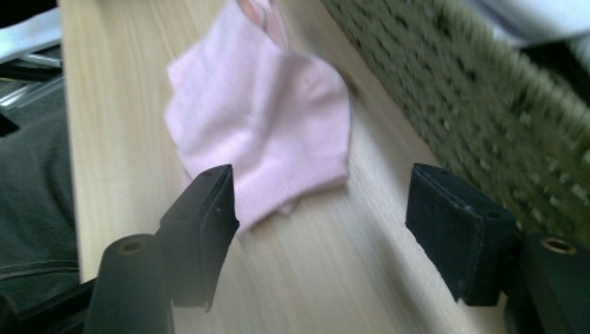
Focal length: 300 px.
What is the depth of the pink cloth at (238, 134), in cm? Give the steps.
Actual size ≈ 9.5 cm
Edge pixels: (190, 178), (321, 60)
Size in pixels = √((321 - 190)² + (178 - 60)²) = 176 px
Distance = focal length · actual size / size in pixels = 300 · 9.5 / 176 = 16.2 cm
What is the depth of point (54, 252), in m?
0.269
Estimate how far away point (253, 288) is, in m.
0.145
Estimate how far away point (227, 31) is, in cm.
14.5
